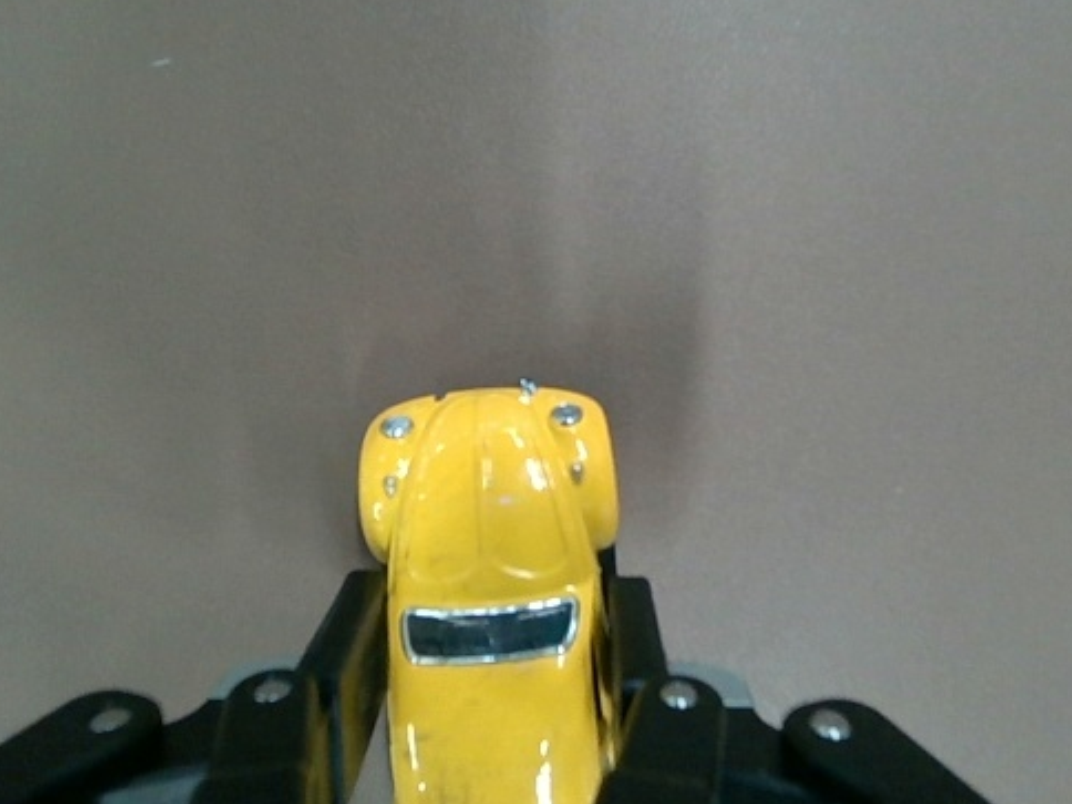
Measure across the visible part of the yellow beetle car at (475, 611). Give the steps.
Real size ~ 3.6 cm
Edge pixels: (388, 611), (603, 611)
Apparent size = 603 - 388 = 215 px
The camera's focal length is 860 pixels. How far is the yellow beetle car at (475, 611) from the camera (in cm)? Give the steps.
Distance = focal length * real size / apparent size = 860 * 3.6 / 215 = 14.4 cm
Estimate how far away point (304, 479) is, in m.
0.172
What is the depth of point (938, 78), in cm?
17.4
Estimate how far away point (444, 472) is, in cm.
14.7
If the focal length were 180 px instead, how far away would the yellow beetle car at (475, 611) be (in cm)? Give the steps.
Distance = focal length * real size / apparent size = 180 * 3.6 / 215 = 3.0 cm
